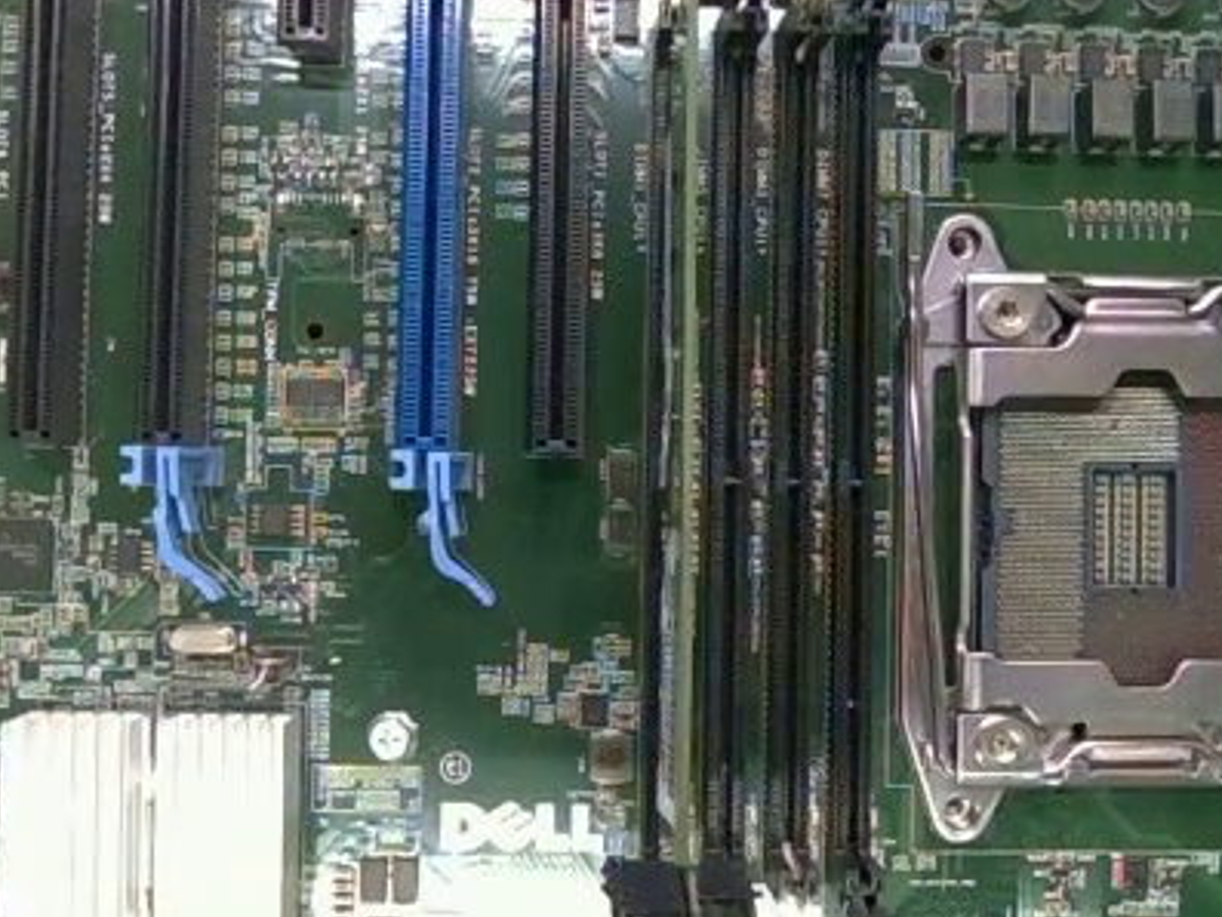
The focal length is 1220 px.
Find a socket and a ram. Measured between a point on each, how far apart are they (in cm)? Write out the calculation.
Socket: at (1140, 515), depth ≈ 20.5 cm
Ram: at (684, 441), depth ≈ 20.2 cm
Offset in the image plane ≈ 7.8 cm
Depth offset = 20.5 - 20.2 = 0.3 cm
Straight-line distance = √(offset in the image plane² + depth offset²) = √(7.8² + 0.3²) = 7.8 cm
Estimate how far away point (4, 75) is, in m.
0.20
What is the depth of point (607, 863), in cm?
19.8
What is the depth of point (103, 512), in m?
0.20
